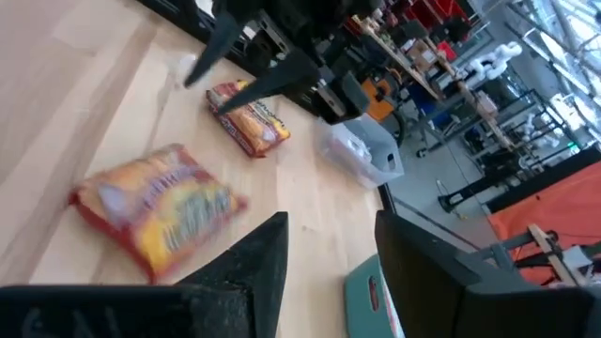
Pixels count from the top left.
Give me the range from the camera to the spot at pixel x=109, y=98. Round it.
0.3 m.

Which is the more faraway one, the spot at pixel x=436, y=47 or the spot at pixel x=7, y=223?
The spot at pixel x=436, y=47.

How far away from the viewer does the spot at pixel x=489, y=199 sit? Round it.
4.4 m.

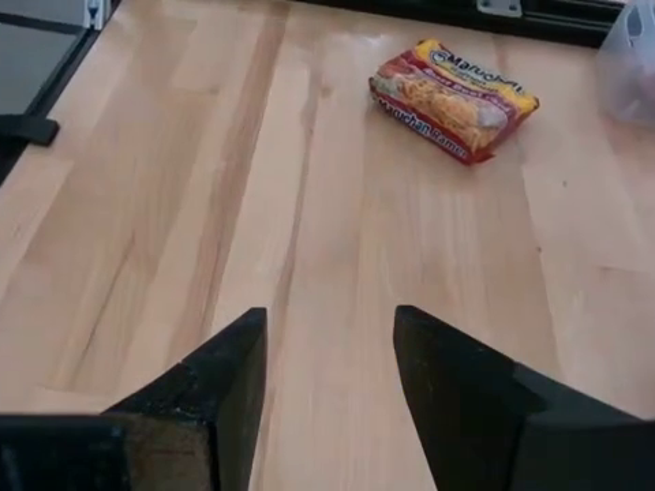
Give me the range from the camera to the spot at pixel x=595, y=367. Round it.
0.3 m.

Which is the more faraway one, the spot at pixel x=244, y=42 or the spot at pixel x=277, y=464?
The spot at pixel x=244, y=42.

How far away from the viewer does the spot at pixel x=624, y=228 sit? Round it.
0.4 m.

